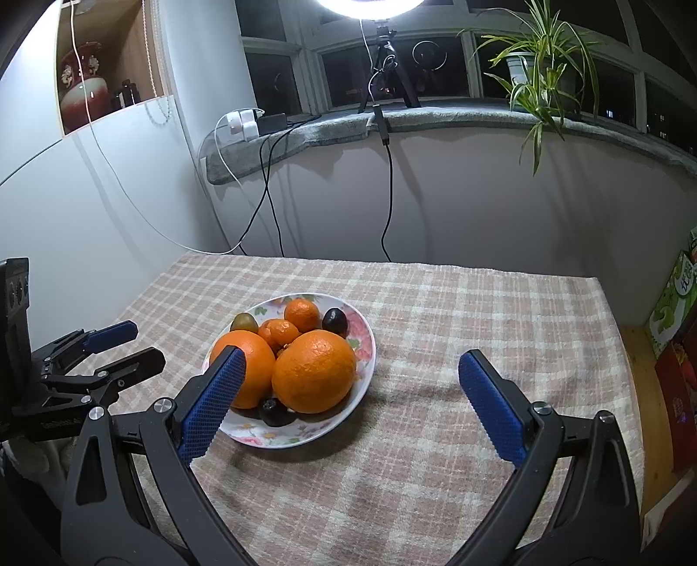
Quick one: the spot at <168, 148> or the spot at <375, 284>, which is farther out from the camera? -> spot at <168, 148>
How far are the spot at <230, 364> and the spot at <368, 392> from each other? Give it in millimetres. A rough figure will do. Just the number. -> 160
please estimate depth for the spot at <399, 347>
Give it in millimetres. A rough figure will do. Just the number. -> 262
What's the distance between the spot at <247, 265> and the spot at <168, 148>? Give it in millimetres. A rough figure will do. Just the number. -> 387
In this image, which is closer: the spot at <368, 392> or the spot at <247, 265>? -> spot at <368, 392>
